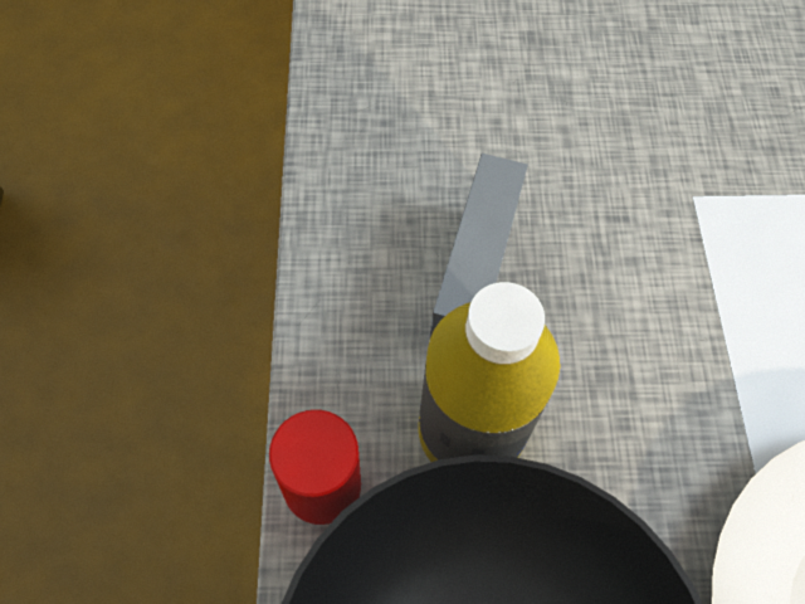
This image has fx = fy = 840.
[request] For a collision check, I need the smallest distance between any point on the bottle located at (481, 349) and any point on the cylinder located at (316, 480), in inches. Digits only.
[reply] 1.4
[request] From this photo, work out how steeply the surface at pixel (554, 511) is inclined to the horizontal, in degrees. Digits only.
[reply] 63
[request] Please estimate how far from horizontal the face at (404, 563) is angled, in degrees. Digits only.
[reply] 45
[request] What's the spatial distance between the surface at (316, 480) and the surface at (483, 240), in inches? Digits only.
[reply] 6.0
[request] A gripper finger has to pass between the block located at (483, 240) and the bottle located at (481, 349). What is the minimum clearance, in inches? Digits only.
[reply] 0.2
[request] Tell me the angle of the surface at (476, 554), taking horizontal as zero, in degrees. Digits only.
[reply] 37
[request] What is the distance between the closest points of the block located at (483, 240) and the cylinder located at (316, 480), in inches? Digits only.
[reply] 2.8
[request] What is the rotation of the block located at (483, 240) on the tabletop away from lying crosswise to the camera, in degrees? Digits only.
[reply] 74
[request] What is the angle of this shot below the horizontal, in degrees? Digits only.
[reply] 63
